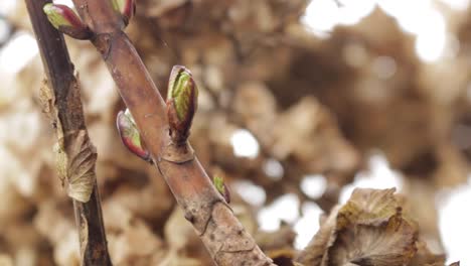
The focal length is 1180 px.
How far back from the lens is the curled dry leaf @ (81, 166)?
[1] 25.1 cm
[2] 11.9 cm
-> [1] 25.1 cm
